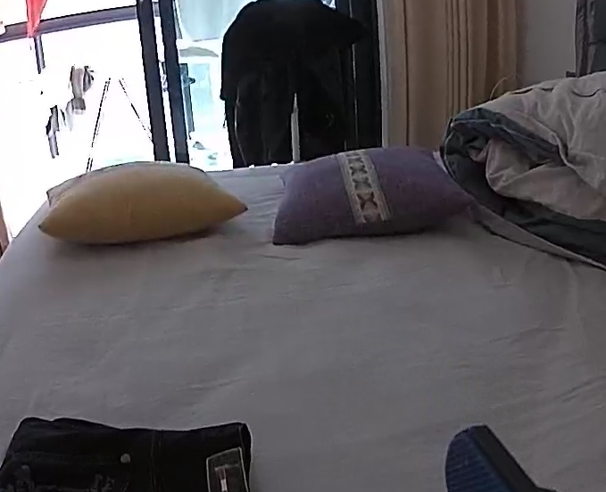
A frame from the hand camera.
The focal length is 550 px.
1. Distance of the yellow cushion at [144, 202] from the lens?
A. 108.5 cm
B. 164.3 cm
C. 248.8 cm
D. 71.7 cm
A
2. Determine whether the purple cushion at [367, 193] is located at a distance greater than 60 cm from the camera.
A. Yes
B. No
A
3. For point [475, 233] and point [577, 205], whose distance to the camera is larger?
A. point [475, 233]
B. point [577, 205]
A
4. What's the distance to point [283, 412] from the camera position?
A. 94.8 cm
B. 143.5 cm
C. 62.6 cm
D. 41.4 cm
C
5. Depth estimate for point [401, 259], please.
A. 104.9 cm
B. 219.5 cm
A
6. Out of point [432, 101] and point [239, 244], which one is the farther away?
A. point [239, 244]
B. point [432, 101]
B
